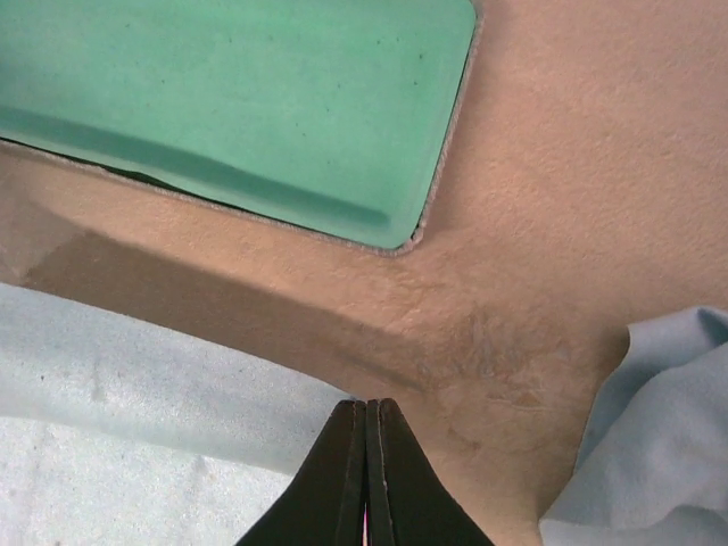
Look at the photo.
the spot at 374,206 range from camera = 4.7 in.
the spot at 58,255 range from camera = 5.3 in.
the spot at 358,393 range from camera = 4.7 in.
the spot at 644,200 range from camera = 4.3 in.
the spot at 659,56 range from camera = 4.4 in.
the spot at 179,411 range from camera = 4.4 in.
